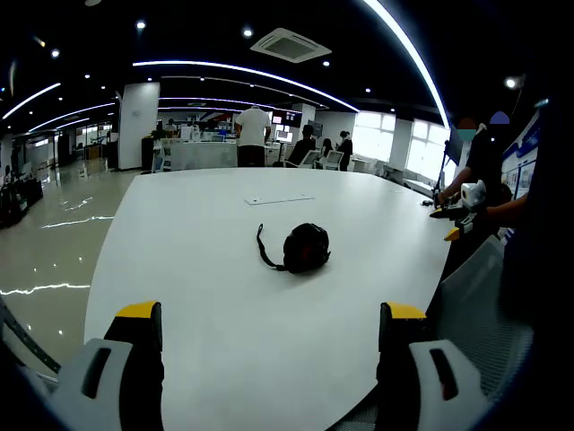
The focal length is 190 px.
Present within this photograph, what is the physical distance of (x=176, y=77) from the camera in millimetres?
3638

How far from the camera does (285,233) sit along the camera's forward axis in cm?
48.2

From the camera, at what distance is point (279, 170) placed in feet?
4.29

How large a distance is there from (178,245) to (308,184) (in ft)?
2.63

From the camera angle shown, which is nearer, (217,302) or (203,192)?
(217,302)

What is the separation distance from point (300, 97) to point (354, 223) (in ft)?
22.21

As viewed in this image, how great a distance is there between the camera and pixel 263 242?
0.43 m

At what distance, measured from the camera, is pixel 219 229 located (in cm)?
45.4

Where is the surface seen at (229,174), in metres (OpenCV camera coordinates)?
(-0.286, -0.259, 1.012)

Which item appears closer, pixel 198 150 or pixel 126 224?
pixel 126 224

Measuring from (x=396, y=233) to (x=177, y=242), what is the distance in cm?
67.2

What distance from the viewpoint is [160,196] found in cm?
60.3

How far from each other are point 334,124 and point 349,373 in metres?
7.96

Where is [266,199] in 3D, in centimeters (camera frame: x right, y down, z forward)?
(-5.0, -7.8, 69.5)

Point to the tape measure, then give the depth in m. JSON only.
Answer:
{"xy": [308, 247], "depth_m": 0.326}

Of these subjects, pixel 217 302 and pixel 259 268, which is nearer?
pixel 217 302

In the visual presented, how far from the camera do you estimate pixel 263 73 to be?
347.3 centimetres

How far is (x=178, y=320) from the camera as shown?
209mm
